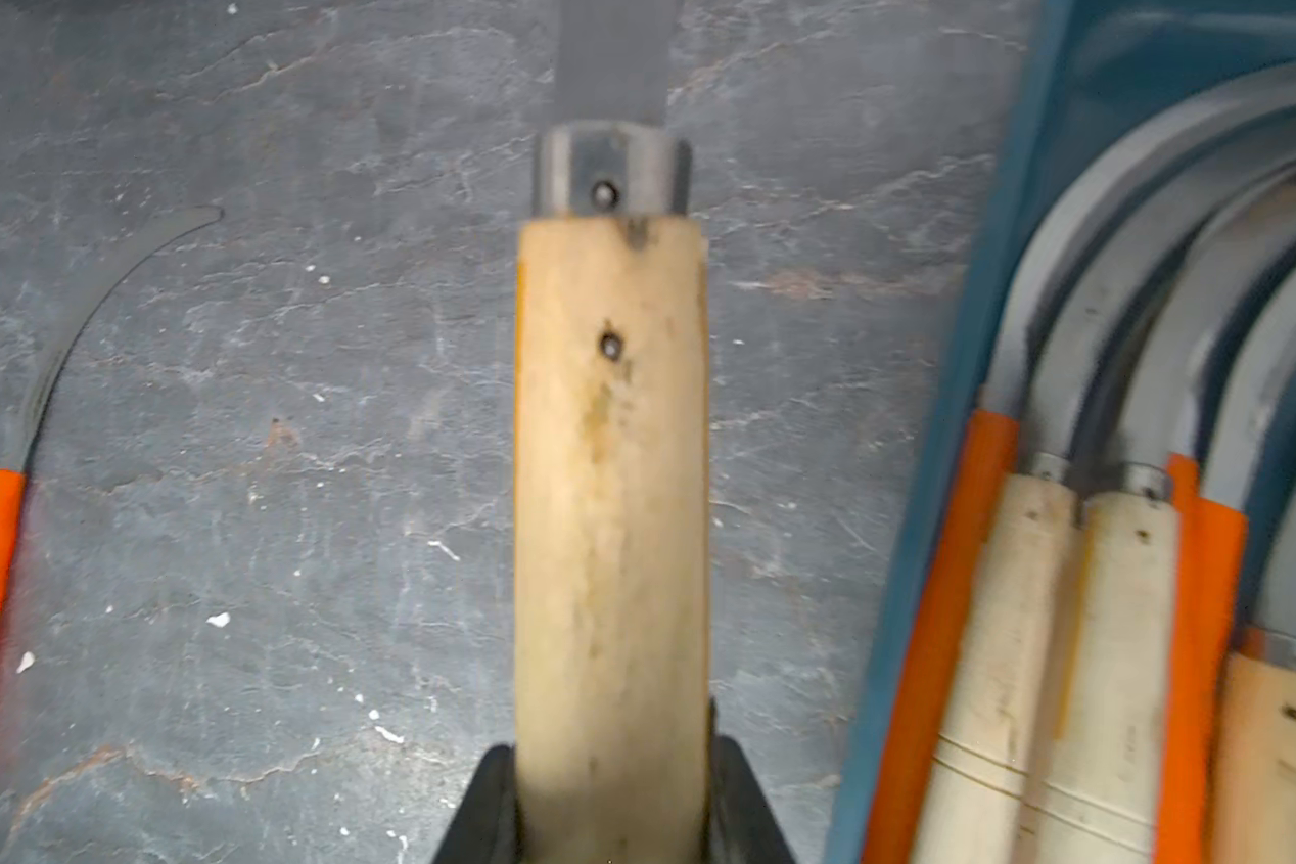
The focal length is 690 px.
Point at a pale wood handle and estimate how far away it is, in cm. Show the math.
Position in the image: (610, 430)
Edge pixels: (515, 611), (707, 610)
Span in the image = √((707 - 515)² + (611 - 610)²) = 192 px
Actual span ≈ 2.0 cm
Depth = focal length × actual span / span in the image = 690 × 2.0 / 192 = 7.2 cm
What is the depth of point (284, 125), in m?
0.34
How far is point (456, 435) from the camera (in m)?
0.30
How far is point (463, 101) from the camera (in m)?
0.32
